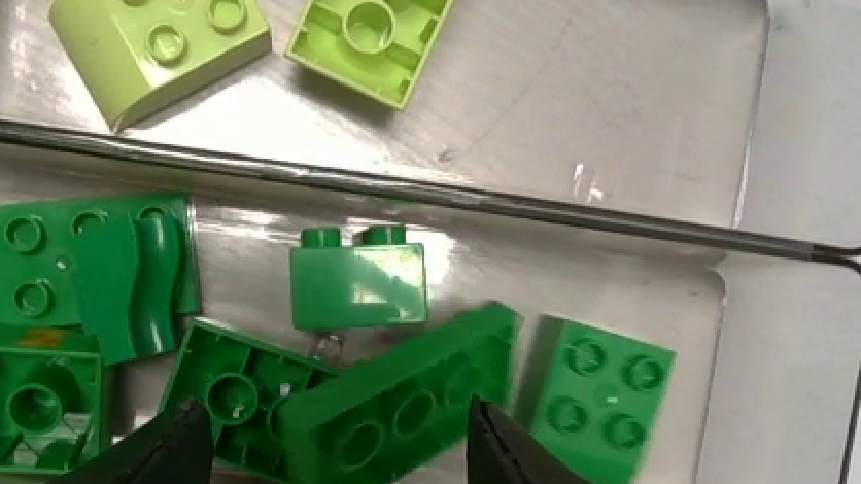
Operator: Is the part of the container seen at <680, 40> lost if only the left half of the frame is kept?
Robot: Yes
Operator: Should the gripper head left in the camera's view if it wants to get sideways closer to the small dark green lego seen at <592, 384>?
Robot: No
